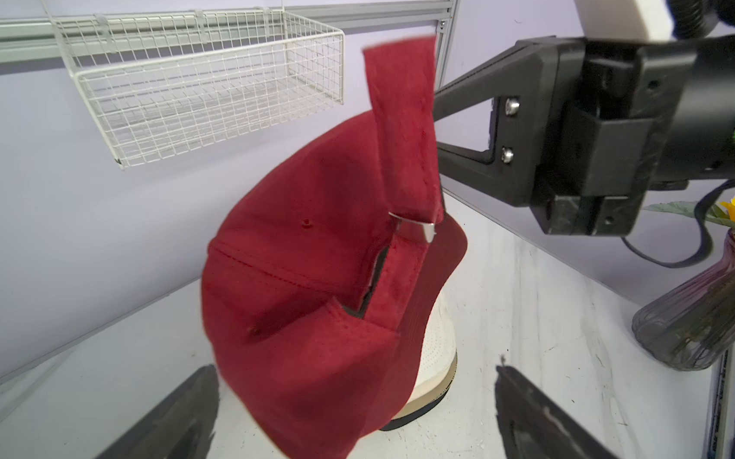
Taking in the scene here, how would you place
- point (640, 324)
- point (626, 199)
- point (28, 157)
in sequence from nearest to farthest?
point (626, 199) < point (28, 157) < point (640, 324)

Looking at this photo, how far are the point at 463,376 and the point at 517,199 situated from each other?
0.400m

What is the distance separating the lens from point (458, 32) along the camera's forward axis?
68.3 cm

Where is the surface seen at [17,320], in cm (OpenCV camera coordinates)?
(-49.6, 12.1, 40.4)

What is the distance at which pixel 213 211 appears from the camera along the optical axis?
527mm

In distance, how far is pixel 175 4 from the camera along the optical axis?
0.340 m

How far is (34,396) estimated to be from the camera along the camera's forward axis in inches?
15.52

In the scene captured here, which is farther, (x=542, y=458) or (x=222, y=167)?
(x=222, y=167)

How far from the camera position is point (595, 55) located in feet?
0.372

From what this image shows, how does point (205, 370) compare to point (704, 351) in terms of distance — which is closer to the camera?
point (205, 370)

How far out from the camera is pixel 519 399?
88 millimetres

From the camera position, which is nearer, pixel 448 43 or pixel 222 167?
pixel 222 167

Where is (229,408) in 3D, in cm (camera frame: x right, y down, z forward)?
(-19.2, 23.2, 40.7)

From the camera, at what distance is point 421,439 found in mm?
402

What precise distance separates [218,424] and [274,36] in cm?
52.1

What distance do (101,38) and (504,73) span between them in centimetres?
41.2

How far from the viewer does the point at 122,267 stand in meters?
0.466

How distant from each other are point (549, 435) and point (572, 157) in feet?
0.307

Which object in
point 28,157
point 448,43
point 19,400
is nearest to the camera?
point 28,157

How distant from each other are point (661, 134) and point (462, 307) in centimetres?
49.2

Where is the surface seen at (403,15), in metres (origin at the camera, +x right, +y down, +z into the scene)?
(0.072, -0.409, 0.580)

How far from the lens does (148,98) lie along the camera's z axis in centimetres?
37.4
